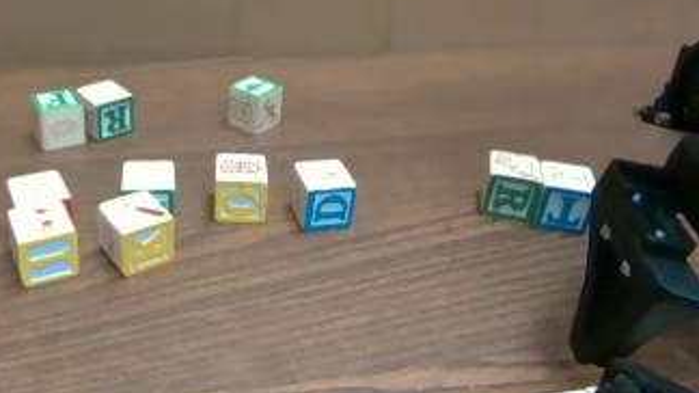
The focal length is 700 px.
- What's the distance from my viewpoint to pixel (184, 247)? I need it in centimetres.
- Its depth is about 39.1 centimetres.
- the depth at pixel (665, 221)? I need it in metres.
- Maybe 0.299 metres.
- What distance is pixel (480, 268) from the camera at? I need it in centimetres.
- 41.7 centimetres, roughly.
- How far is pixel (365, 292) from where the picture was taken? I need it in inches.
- The depth is 15.1 inches.
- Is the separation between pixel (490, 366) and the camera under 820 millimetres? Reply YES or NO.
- YES
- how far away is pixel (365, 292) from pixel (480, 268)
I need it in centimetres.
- Looks like 7.3 centimetres.
